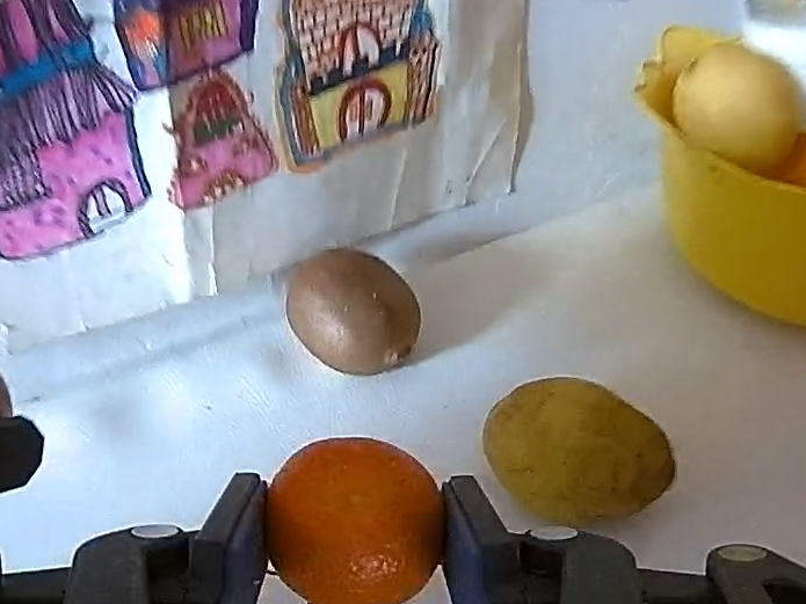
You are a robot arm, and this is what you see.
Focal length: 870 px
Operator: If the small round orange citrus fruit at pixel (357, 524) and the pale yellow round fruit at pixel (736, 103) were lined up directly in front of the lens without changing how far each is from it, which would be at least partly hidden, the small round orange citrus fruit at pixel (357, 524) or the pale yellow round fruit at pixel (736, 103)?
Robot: the pale yellow round fruit
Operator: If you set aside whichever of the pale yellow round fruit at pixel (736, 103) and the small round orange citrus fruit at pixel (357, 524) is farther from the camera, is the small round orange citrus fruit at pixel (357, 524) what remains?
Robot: yes
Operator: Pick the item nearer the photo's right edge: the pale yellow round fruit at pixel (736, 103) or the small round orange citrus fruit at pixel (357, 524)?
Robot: the pale yellow round fruit
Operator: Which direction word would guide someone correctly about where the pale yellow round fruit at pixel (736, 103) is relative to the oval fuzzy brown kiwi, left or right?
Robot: right
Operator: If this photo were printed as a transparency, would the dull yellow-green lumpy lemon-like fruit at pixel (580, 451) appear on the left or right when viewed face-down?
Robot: left
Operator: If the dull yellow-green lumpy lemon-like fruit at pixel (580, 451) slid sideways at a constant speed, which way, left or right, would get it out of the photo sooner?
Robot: right
